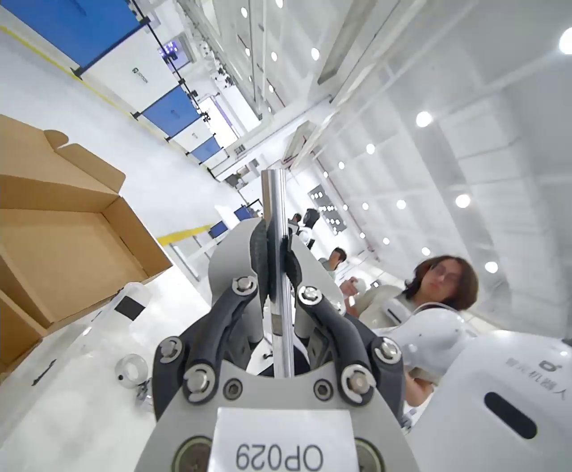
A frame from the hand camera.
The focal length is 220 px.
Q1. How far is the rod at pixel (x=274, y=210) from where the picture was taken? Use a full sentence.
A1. Looking through the camera, the rod at pixel (x=274, y=210) is about 12.1 centimetres away.

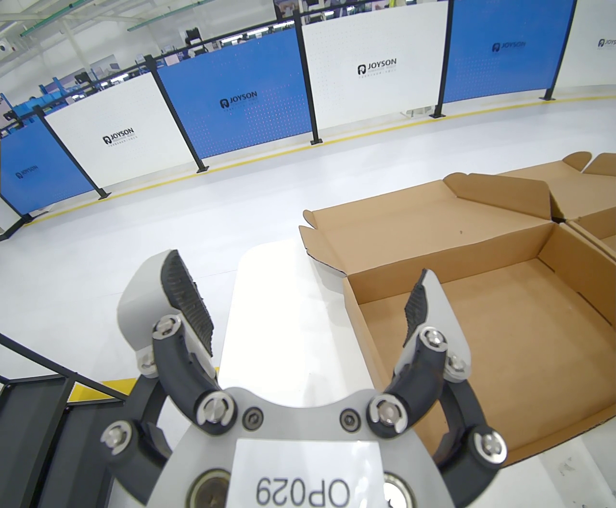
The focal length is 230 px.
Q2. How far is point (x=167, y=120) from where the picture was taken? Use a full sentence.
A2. Looking through the camera, point (x=167, y=120) is about 245.7 centimetres away.

